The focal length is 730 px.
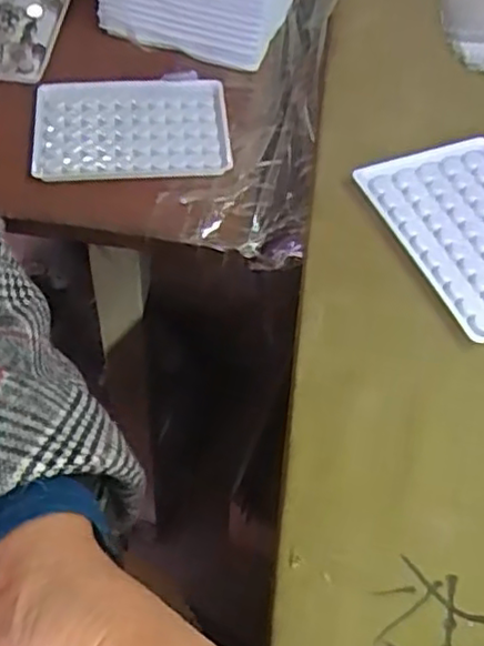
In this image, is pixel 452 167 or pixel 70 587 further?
pixel 452 167

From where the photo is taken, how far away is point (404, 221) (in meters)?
0.41

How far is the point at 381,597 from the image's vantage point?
29.1 cm

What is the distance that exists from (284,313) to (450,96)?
22.02 inches

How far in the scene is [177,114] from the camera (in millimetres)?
525

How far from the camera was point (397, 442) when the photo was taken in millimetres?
332

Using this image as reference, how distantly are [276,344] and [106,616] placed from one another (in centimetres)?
84.5

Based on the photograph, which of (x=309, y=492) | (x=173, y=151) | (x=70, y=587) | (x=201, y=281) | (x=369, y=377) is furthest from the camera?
(x=201, y=281)

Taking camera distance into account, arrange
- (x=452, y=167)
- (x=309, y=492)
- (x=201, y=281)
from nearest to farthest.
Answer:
1. (x=309, y=492)
2. (x=452, y=167)
3. (x=201, y=281)

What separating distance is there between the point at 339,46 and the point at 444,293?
221mm

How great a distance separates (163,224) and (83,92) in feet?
0.45

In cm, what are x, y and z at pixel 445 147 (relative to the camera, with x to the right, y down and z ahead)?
(12.0, -10.3, 44.4)

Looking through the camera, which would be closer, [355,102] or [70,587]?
[70,587]

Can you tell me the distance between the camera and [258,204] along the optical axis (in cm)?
47.6

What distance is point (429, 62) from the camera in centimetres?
49.8

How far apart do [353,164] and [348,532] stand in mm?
223

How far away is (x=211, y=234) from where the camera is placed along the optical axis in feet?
1.50

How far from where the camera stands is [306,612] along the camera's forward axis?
28.7cm

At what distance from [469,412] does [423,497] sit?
0.05m

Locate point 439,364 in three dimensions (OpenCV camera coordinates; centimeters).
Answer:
(9.6, 2.1, 35.9)

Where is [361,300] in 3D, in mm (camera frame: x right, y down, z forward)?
(61, -11, 379)

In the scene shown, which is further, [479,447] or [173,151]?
[173,151]

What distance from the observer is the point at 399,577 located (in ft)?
0.97
